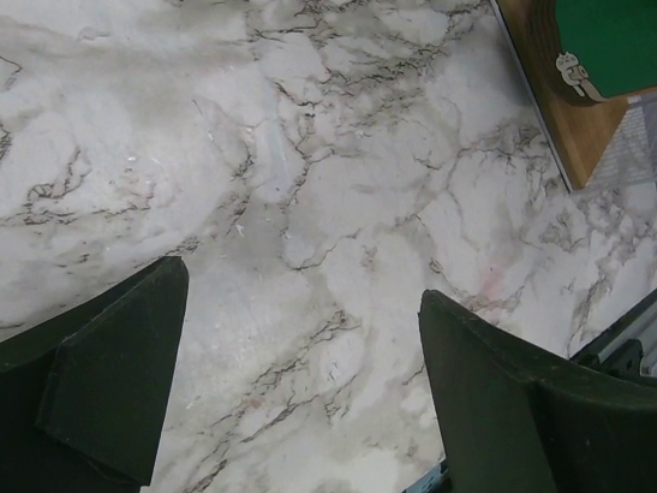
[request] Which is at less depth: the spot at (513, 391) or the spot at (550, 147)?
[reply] spot at (513, 391)
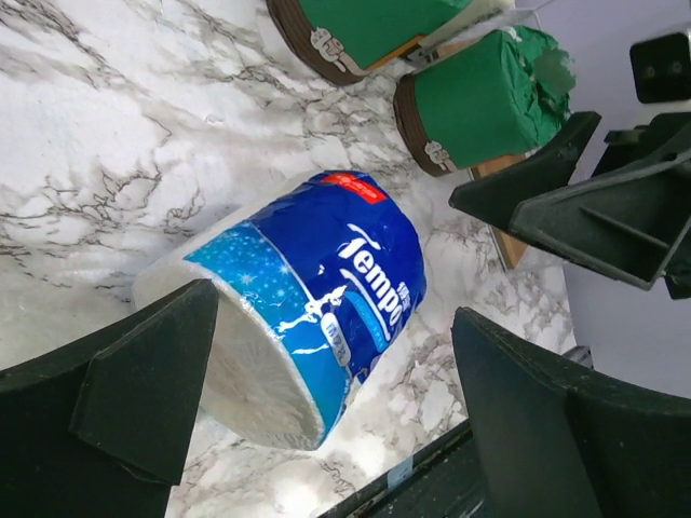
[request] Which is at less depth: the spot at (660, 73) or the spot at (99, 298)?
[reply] spot at (99, 298)
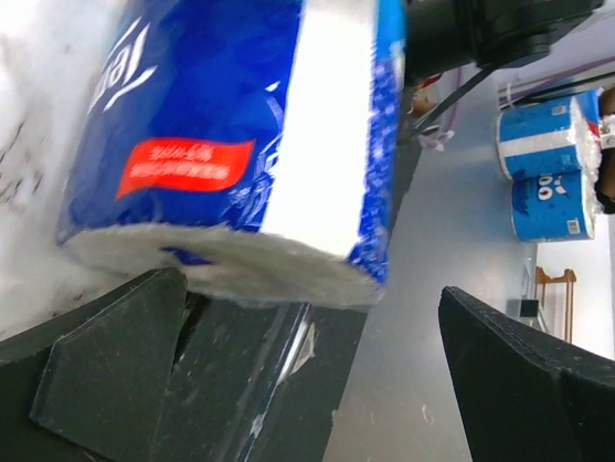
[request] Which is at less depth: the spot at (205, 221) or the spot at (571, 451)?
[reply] spot at (571, 451)
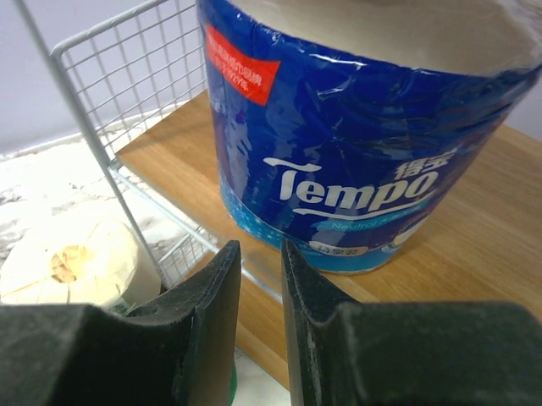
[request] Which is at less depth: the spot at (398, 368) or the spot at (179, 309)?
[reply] spot at (398, 368)
